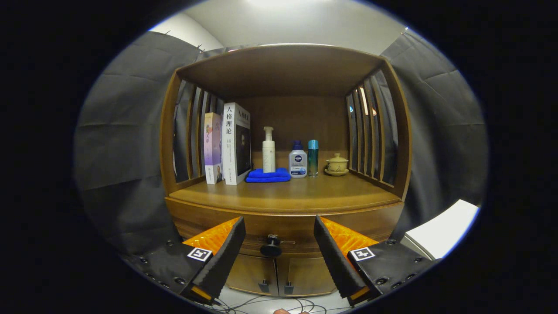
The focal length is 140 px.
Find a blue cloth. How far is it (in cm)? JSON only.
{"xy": [256, 177], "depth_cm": 41.2}
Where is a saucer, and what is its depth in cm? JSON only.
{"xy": [336, 173], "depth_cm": 46.0}
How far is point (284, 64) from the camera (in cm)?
29.0
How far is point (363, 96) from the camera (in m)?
0.370
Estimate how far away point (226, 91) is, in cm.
44.8
